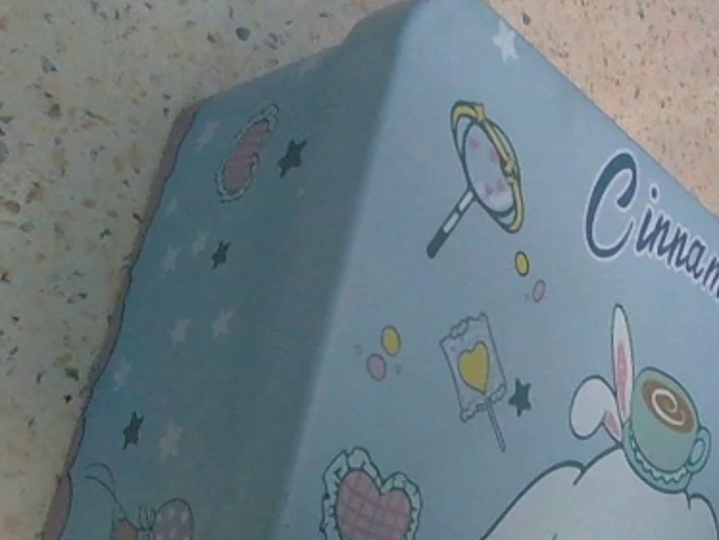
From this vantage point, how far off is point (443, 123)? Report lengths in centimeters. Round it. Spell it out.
Eleven centimetres.
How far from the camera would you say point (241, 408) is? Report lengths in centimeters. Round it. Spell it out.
Ten centimetres.
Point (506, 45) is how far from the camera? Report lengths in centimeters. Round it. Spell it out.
Twelve centimetres.
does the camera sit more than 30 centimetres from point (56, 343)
No.
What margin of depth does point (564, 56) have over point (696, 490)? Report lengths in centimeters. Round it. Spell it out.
Ten centimetres.
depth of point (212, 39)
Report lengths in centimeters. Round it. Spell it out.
Seventeen centimetres.
